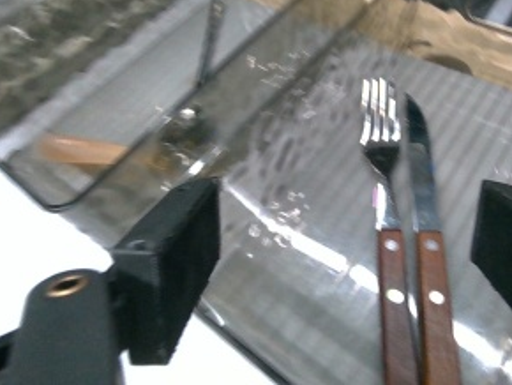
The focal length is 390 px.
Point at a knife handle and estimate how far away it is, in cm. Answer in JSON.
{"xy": [435, 304], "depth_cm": 18.3}
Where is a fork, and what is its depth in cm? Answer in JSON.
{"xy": [380, 133], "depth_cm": 25.6}
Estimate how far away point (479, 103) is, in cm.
26.6
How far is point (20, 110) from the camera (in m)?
0.285
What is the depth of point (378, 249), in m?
0.209
